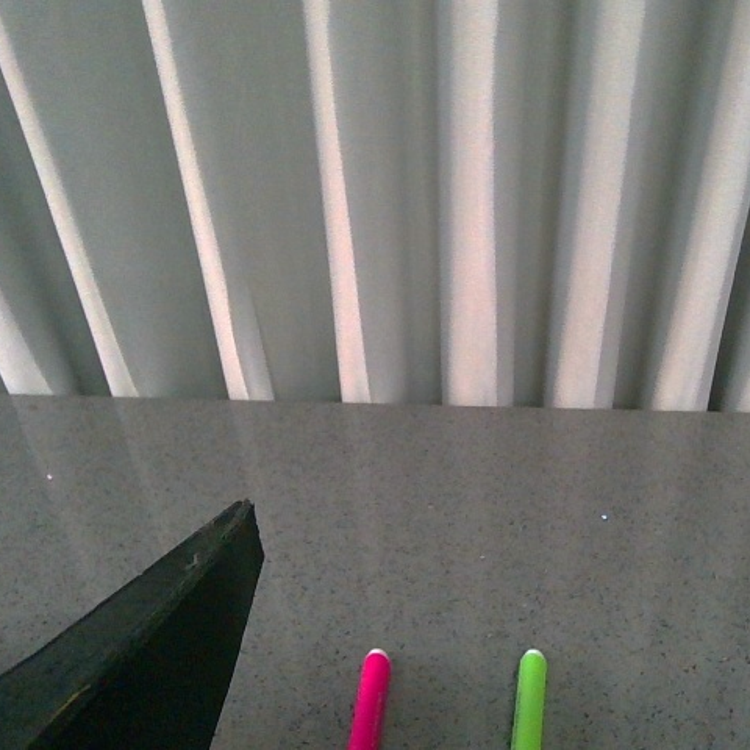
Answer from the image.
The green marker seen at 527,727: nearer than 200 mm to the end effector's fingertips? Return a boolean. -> False
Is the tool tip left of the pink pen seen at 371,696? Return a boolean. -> False
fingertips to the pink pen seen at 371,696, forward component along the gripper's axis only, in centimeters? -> ~14.3 cm
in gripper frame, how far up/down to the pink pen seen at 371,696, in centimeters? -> 26.7 cm down
